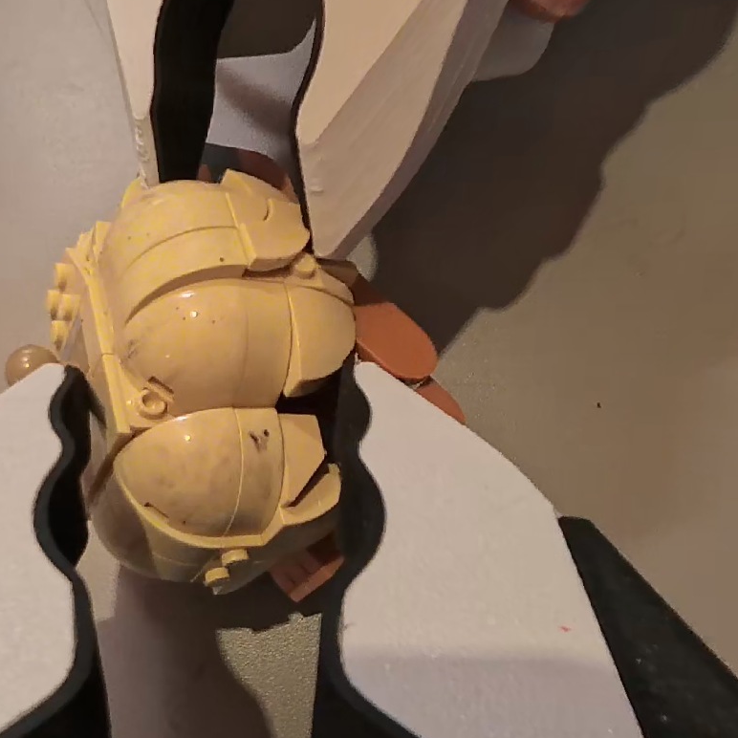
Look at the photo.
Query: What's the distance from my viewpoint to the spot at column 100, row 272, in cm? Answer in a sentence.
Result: The range from the camera to the spot at column 100, row 272 is 13.3 centimeters.
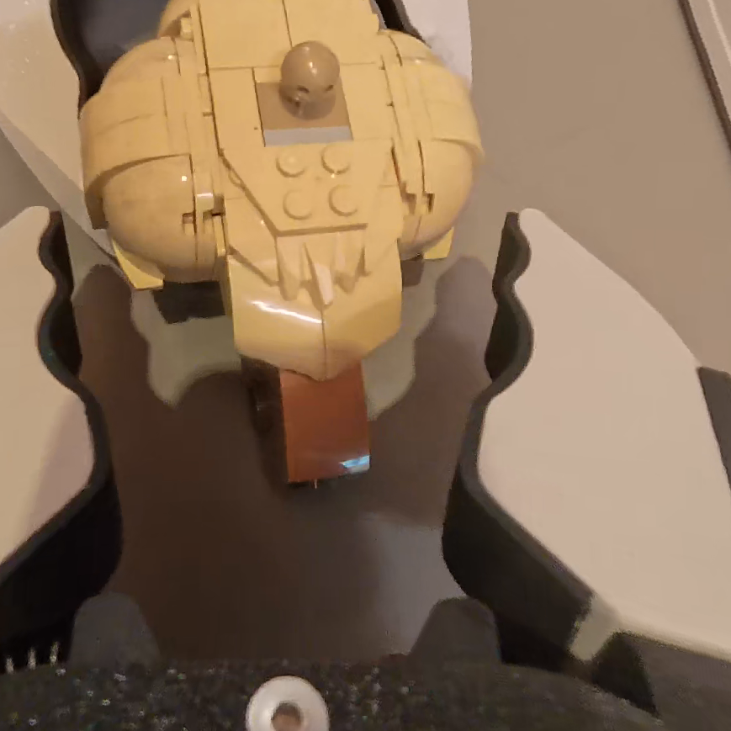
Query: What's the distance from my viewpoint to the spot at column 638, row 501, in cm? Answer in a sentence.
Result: The range from the camera to the spot at column 638, row 501 is 7.8 centimeters.
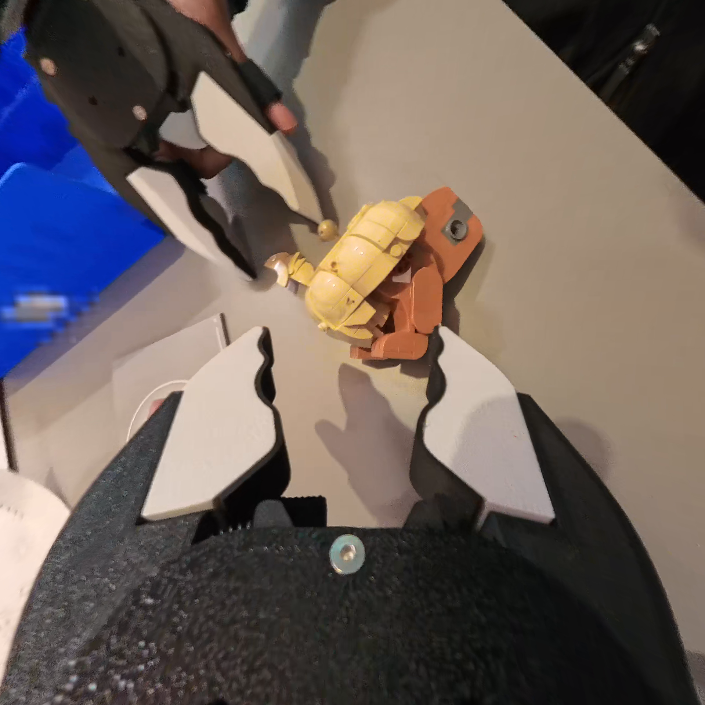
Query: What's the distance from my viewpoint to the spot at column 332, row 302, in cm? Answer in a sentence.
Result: The range from the camera to the spot at column 332, row 302 is 13.8 centimeters.
